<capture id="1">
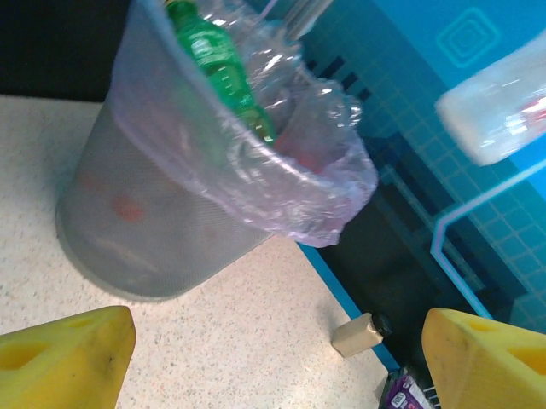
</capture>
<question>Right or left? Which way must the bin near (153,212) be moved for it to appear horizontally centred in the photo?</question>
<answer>right</answer>
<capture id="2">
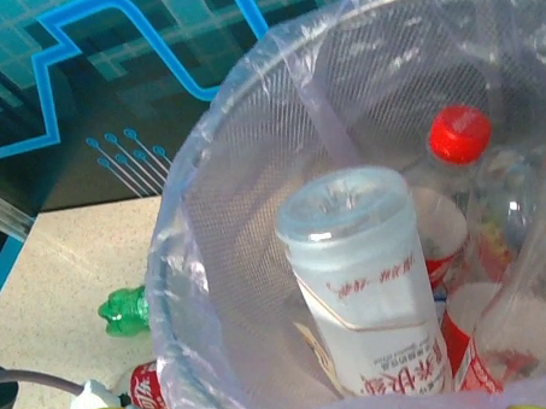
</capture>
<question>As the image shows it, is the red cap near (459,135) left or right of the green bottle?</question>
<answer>right</answer>
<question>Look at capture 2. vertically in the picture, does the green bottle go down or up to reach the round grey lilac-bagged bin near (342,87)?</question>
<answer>up</answer>
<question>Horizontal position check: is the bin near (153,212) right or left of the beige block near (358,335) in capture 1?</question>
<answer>left</answer>
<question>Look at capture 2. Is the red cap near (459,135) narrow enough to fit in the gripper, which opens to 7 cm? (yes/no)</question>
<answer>yes</answer>
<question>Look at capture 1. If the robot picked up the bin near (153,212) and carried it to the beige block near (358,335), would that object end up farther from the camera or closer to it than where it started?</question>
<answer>farther</answer>
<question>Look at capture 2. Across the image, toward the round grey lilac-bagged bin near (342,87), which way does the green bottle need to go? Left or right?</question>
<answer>right</answer>
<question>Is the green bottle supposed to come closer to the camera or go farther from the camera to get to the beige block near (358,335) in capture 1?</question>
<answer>farther</answer>
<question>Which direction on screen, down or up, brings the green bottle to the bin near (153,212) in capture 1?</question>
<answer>down</answer>
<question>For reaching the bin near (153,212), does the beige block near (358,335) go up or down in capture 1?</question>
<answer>up</answer>
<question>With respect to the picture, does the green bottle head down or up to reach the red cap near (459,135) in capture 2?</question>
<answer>up</answer>
